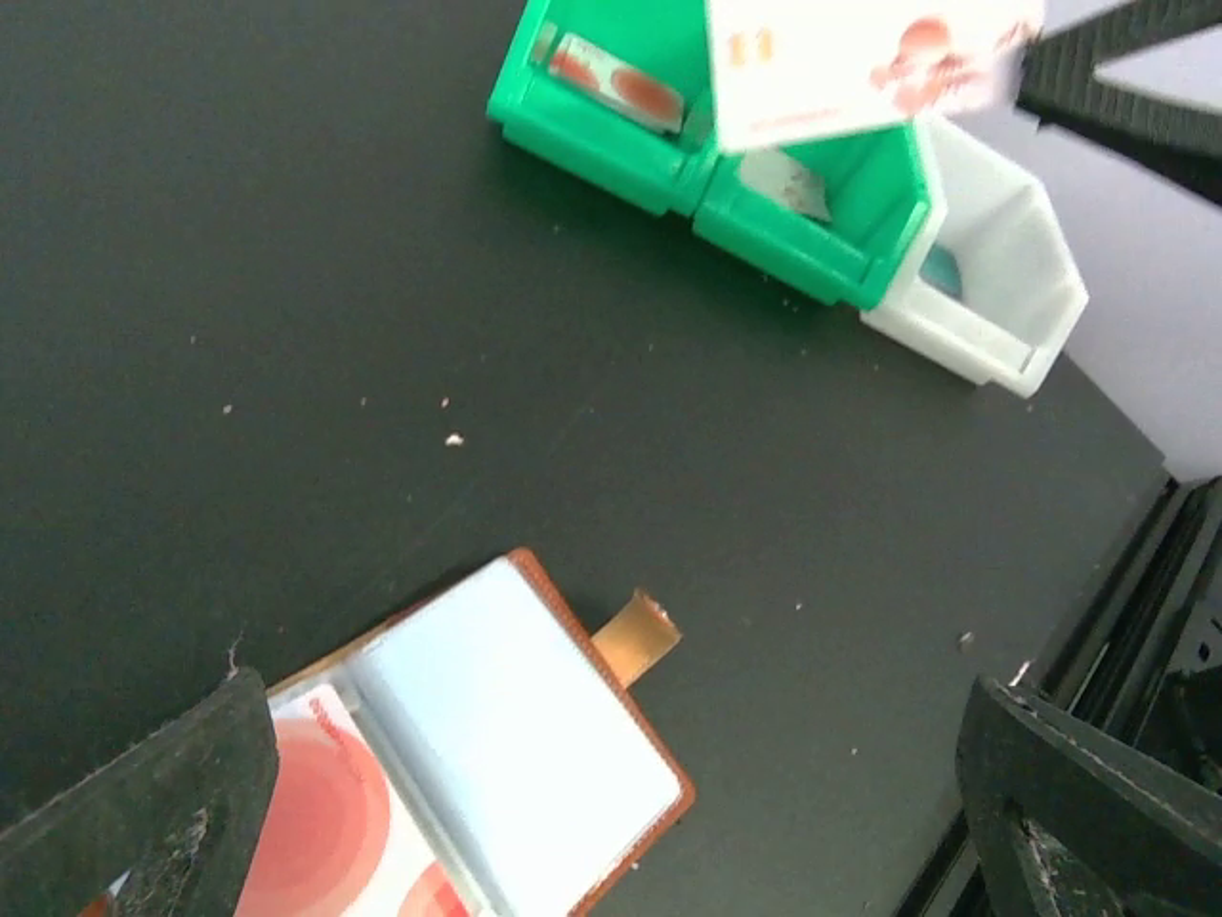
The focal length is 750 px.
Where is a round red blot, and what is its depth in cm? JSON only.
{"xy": [638, 86], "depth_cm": 49.6}
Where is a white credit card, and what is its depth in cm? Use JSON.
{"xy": [804, 71], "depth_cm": 20.4}
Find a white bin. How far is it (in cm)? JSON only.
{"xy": [1003, 335], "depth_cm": 44.1}
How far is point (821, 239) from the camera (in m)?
0.413
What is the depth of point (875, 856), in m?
0.268
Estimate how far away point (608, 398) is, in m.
0.336
